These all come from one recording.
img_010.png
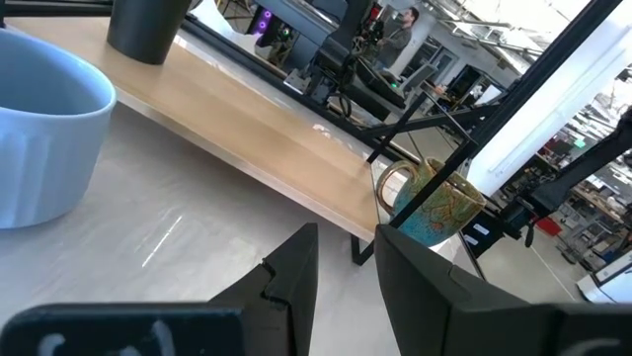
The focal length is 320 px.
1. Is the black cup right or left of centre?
left
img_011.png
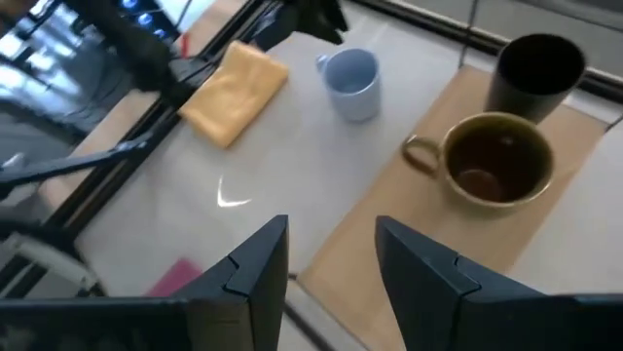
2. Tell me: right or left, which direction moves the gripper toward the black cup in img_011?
right
